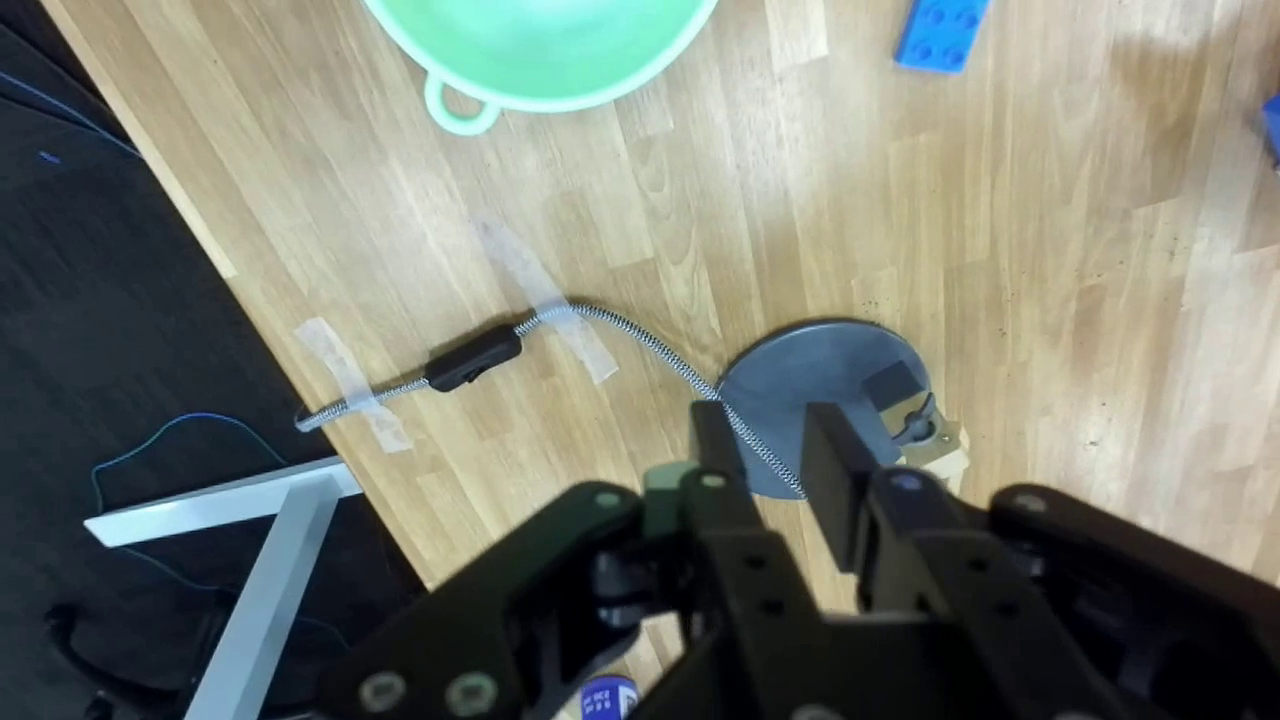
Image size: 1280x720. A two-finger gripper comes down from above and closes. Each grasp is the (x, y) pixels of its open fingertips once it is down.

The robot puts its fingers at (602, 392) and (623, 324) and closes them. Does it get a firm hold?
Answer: No

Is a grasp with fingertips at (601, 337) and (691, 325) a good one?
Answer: Yes

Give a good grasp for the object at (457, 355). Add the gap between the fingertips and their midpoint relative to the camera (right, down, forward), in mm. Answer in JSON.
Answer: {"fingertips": [[510, 296], [526, 366]], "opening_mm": 49, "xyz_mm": [-71, -18, 431]}

